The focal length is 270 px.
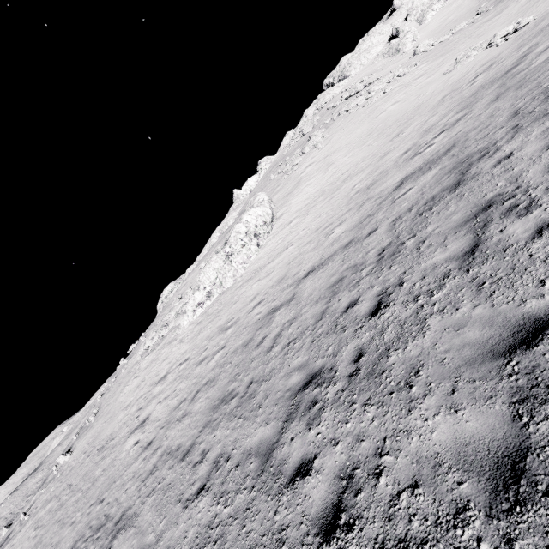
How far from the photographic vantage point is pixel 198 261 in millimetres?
38125

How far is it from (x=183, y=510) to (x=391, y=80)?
3908 cm

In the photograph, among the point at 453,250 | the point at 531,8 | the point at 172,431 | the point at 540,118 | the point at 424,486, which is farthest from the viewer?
the point at 531,8

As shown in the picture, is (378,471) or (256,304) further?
(256,304)

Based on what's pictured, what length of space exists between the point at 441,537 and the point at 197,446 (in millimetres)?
7092

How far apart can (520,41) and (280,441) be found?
25.7 meters

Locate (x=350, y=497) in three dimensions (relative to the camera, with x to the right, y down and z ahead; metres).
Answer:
(1.02, 2.98, 3.67)

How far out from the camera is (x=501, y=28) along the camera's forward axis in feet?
72.5

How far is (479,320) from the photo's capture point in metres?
4.24

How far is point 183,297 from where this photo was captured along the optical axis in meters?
26.9

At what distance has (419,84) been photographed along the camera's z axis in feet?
80.0

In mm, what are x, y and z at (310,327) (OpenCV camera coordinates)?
(1105, 1599, 8320)

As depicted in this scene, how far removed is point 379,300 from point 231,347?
770cm

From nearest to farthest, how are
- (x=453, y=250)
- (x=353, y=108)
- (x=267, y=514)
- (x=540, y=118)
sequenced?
(x=267, y=514), (x=453, y=250), (x=540, y=118), (x=353, y=108)

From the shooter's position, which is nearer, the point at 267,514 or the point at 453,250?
the point at 267,514

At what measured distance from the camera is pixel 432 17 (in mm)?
58062

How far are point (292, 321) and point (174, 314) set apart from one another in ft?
58.2

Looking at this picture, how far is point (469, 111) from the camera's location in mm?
13391

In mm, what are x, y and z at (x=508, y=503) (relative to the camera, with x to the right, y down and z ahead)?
(2161, 2121, 2537)

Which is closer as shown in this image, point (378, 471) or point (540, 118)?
point (378, 471)

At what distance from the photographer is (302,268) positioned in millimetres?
13164

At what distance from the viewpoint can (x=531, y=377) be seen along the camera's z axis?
3.14 m

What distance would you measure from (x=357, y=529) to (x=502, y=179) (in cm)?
800
